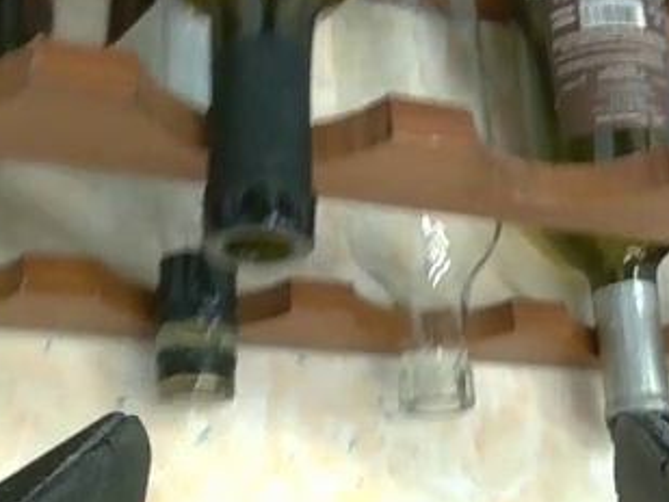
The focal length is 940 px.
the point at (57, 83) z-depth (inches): 9.3
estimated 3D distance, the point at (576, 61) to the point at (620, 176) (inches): 5.5
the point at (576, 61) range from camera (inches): 16.6
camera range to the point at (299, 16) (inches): 10.3
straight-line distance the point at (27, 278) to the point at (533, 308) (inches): 7.8
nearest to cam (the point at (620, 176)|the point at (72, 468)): point at (72, 468)
